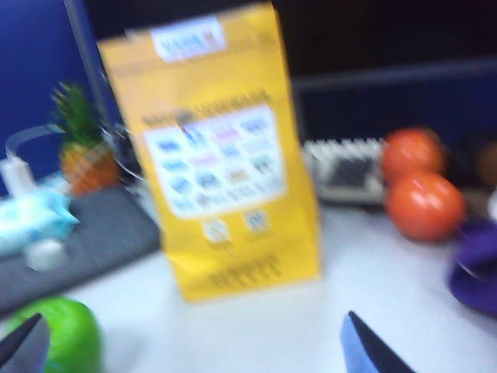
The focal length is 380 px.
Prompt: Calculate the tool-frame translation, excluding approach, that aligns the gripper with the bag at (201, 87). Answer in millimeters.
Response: 21 millimeters left; 29 millimeters down

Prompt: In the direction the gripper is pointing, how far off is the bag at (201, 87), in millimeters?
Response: ~248 millimeters

